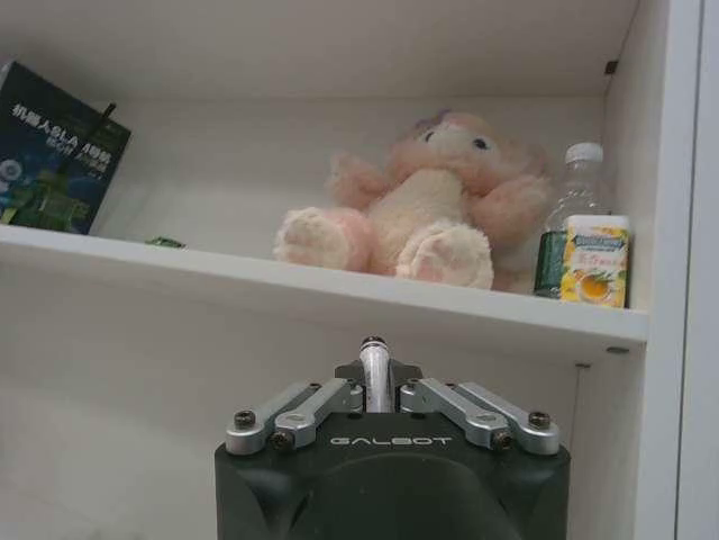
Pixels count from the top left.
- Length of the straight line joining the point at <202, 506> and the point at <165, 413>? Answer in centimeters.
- Straight line: 14 cm.
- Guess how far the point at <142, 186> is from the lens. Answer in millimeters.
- The depth is 750 mm.
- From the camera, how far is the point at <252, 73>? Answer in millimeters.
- Depth: 657 mm.
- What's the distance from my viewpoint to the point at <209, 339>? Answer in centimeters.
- It's roughly 63 cm from the lens.
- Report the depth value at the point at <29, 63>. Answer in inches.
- It's about 30 in away.
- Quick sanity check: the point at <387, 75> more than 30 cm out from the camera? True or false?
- true
